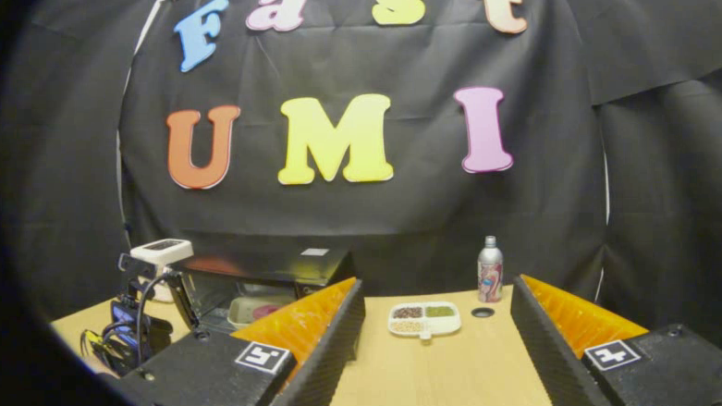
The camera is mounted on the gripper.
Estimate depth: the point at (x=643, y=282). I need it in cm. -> 54.5 cm or so.
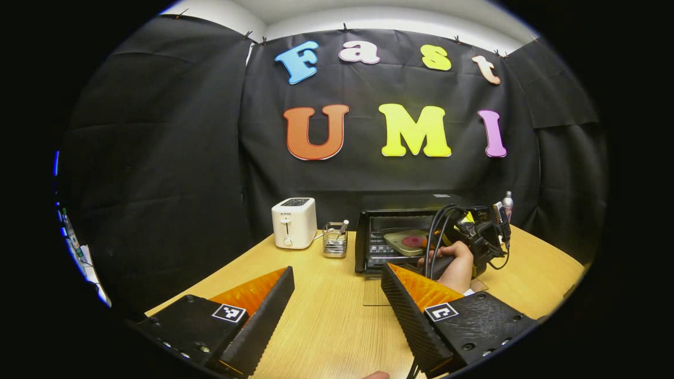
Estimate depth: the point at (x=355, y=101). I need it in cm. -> 78.3 cm or so.
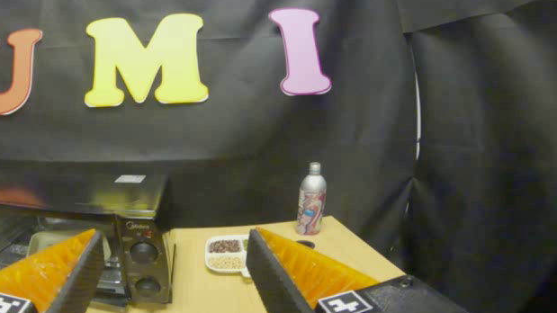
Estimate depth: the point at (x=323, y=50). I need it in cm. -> 83.6 cm or so.
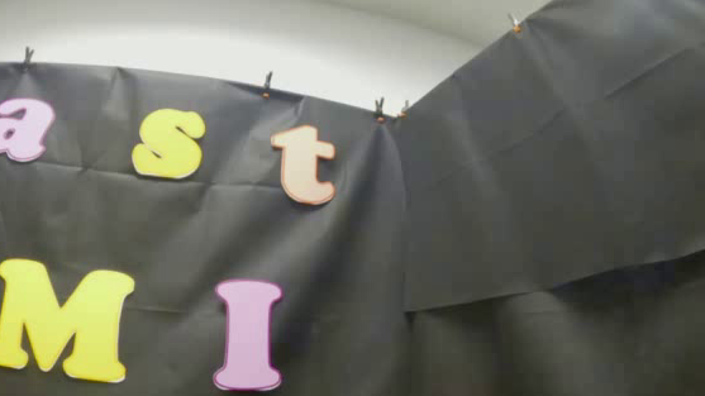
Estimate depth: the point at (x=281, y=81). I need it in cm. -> 134.3 cm or so.
